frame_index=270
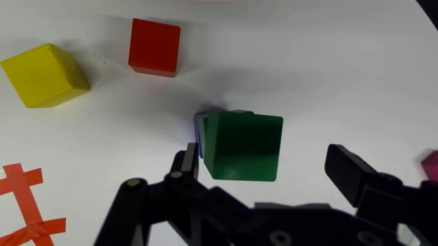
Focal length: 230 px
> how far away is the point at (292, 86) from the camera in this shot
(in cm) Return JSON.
{"result_cm": 33.5}
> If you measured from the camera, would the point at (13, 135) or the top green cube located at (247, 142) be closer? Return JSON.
{"result": "top green cube located at (247, 142)"}
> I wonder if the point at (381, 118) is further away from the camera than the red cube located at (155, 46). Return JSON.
{"result": true}
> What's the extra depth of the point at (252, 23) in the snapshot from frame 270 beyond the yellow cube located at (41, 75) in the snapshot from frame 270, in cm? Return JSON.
{"result_cm": 8.6}
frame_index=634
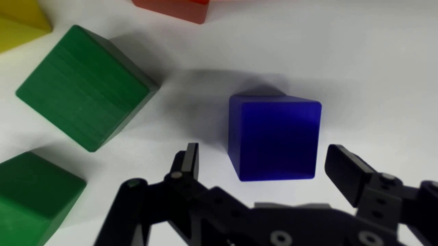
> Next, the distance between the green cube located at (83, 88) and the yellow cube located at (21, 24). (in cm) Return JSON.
{"result_cm": 5.4}
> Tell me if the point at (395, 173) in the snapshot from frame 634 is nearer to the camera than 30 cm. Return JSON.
{"result": true}
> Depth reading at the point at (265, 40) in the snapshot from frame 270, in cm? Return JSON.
{"result_cm": 32.3}
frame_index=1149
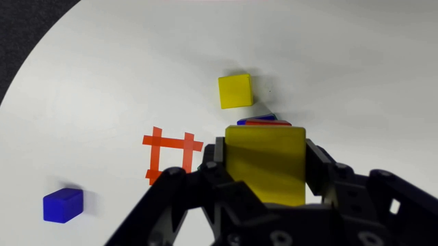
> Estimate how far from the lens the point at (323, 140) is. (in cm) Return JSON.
{"result_cm": 38.8}
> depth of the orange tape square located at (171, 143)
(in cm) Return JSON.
{"result_cm": 43.8}
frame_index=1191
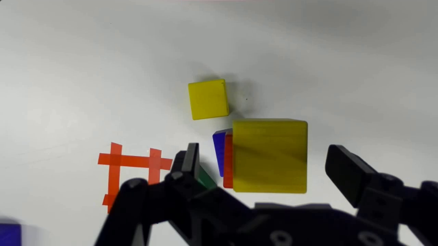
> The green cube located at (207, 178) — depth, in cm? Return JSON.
{"result_cm": 34.6}
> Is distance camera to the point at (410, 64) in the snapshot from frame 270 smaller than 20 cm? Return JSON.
{"result": false}
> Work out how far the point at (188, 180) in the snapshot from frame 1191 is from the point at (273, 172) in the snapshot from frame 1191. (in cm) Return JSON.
{"result_cm": 6.9}
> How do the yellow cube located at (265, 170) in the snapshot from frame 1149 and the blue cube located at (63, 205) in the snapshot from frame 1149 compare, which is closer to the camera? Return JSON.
{"result": "yellow cube"}
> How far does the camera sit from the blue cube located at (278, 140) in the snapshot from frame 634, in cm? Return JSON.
{"result_cm": 14.2}
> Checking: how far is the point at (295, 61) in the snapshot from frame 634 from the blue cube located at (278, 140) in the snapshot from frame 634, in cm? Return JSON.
{"result_cm": 7.6}
